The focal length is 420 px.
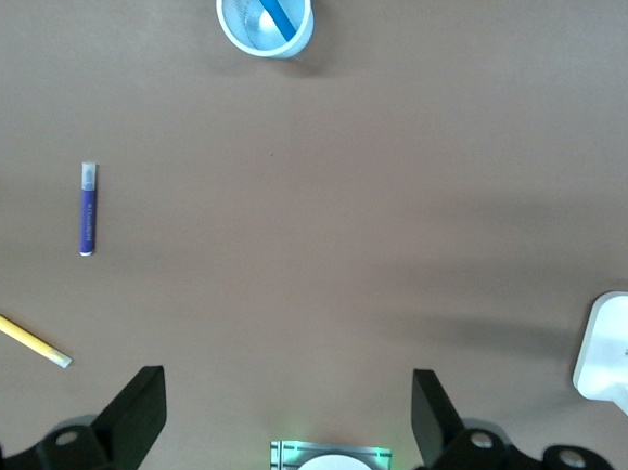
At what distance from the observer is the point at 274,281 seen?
0.591 m

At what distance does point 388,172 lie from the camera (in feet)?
1.744

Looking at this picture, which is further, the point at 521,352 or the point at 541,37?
the point at 521,352

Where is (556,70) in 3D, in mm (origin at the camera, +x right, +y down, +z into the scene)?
(285, -193, 480)

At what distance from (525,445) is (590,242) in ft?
1.122

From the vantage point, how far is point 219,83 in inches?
20.11

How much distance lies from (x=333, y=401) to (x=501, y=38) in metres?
0.548

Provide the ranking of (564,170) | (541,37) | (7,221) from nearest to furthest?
(541,37), (564,170), (7,221)

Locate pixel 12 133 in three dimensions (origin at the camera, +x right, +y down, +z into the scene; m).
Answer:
(-0.395, -0.133, 0.548)

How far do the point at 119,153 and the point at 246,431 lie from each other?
0.468 meters

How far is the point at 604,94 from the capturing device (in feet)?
1.589

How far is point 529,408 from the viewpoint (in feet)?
2.071

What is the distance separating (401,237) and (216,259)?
0.839 feet

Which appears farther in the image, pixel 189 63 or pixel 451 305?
pixel 451 305

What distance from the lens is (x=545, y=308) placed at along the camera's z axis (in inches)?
22.73

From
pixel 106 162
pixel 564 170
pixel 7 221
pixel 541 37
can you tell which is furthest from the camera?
pixel 7 221

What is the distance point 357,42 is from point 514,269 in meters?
0.358

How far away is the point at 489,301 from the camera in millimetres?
579

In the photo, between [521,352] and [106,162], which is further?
[521,352]

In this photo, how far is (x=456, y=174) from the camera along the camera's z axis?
0.527 meters

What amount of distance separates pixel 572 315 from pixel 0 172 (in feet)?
2.652

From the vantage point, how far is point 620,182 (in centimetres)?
51.6

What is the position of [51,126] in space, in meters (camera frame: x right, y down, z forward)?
(-0.340, -0.141, 0.541)
